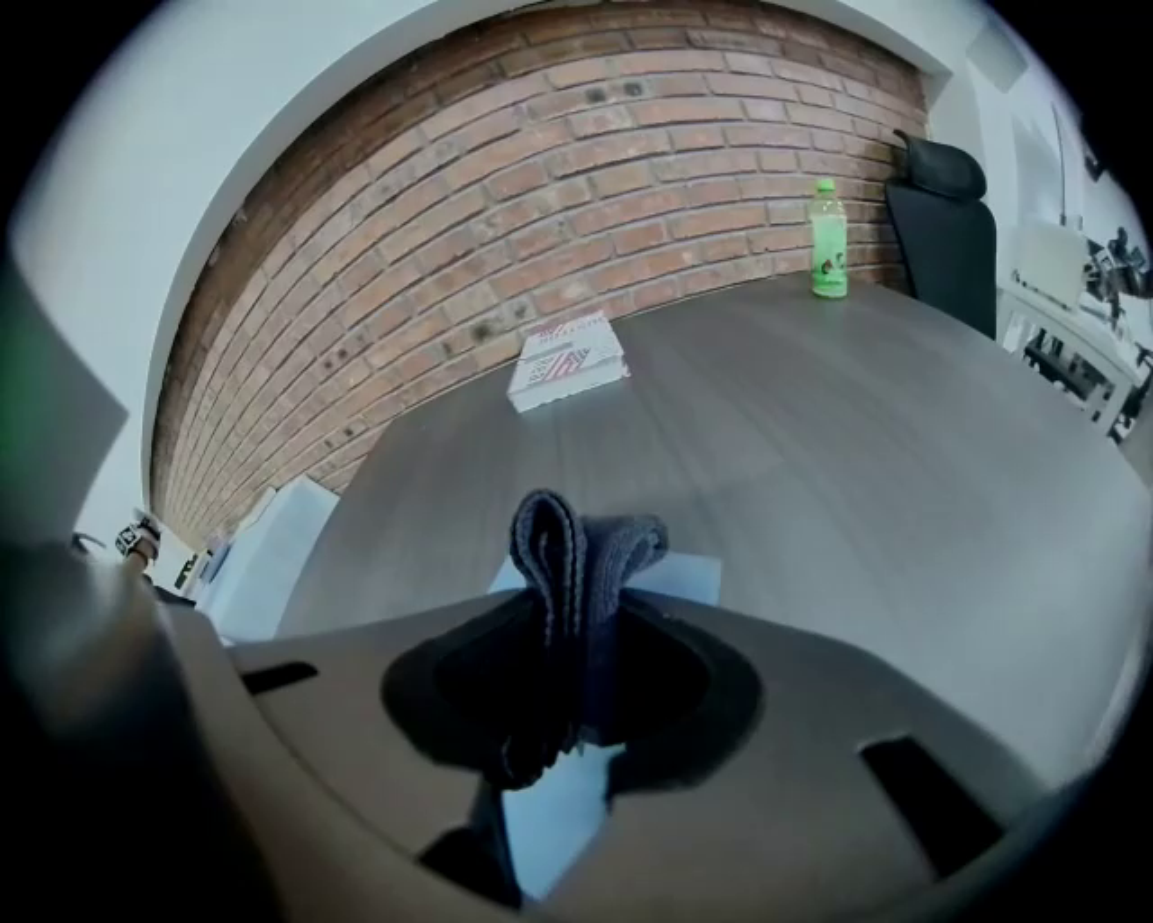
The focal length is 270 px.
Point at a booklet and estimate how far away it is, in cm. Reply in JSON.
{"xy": [568, 357], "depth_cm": 38.4}
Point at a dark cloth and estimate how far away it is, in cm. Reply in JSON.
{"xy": [581, 541], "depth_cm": 9.6}
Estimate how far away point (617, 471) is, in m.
0.243
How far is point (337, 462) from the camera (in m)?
0.715
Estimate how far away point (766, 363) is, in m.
0.275
